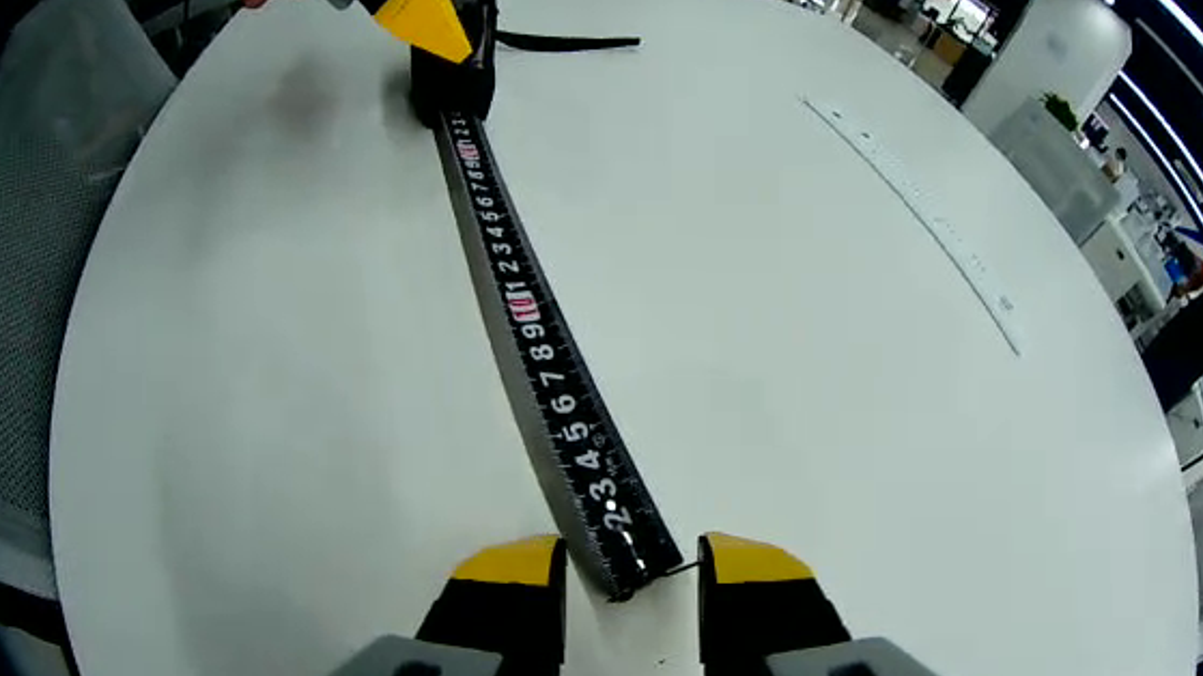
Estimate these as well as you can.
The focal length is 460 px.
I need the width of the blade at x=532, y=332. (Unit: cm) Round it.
3 centimeters
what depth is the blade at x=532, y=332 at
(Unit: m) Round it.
0.15 meters
